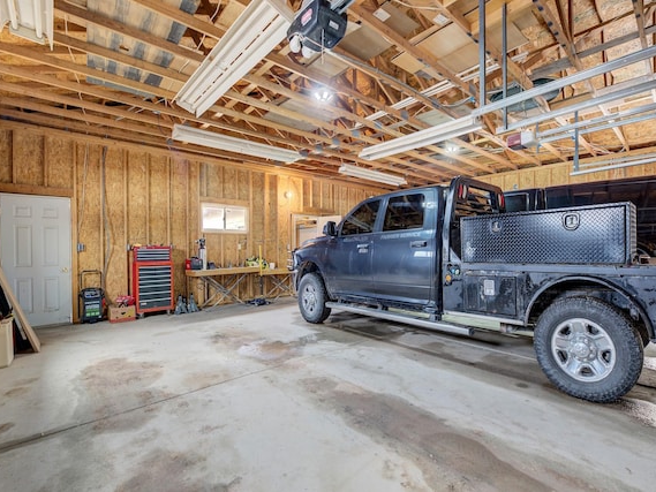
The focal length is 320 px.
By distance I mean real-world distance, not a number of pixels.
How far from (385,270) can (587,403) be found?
86.2 inches

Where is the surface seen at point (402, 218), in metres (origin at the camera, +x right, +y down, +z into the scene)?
(0.95, -0.35, 4.02)

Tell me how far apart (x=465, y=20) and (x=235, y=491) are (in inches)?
151

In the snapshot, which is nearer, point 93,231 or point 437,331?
point 437,331

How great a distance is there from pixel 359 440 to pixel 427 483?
47cm

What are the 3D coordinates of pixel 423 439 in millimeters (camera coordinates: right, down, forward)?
(592, 1199, 1970)

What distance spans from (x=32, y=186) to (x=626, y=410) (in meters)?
7.76

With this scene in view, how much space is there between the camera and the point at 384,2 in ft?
8.80

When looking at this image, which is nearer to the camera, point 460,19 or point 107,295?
point 460,19

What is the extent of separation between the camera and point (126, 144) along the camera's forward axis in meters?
5.89

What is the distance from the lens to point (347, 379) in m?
2.88

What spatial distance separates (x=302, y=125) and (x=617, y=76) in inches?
171

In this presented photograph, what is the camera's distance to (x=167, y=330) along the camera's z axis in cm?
487

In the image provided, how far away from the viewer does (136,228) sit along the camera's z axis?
612cm

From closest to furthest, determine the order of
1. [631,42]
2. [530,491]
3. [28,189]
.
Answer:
[530,491] → [631,42] → [28,189]

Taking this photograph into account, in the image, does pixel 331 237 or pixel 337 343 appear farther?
pixel 331 237

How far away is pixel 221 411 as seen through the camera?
233cm

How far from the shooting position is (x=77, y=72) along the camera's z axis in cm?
336

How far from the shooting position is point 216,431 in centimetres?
207

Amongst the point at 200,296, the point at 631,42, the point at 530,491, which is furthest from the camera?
the point at 200,296

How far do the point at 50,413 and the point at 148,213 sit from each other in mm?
4552

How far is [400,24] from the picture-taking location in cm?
296

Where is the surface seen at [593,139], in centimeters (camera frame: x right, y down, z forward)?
(527, -211, 634)
